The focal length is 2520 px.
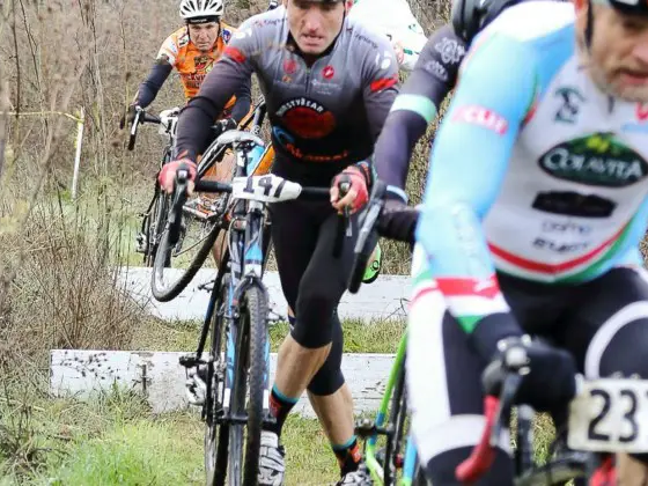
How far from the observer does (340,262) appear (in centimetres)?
1007

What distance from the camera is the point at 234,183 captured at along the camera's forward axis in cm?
981

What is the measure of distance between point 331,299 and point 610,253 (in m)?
3.91

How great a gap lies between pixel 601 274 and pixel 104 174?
351 inches

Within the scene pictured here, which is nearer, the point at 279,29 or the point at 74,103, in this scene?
the point at 279,29

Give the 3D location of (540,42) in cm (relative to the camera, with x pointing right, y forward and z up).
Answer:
(46, 541, 43)

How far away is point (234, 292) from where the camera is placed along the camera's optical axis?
397 inches

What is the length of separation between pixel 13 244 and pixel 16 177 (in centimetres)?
245

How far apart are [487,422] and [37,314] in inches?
406

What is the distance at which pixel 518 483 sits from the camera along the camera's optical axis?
5.08 metres

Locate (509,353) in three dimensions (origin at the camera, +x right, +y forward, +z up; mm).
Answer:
(329, 4468, -196)

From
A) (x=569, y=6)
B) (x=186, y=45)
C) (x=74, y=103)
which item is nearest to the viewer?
(x=569, y=6)

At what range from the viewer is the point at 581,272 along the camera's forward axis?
613 cm

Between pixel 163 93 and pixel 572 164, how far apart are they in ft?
77.1

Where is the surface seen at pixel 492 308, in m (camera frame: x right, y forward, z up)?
(0.33, 4.95, -0.13)

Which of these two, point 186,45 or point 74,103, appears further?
point 186,45

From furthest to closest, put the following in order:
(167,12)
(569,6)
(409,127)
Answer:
(167,12) → (409,127) → (569,6)

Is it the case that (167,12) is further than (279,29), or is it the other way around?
(167,12)

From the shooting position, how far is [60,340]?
1447 centimetres

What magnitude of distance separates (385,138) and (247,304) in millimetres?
2000

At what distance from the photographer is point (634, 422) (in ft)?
15.8

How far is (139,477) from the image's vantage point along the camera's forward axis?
434 inches

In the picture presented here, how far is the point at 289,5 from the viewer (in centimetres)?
1044
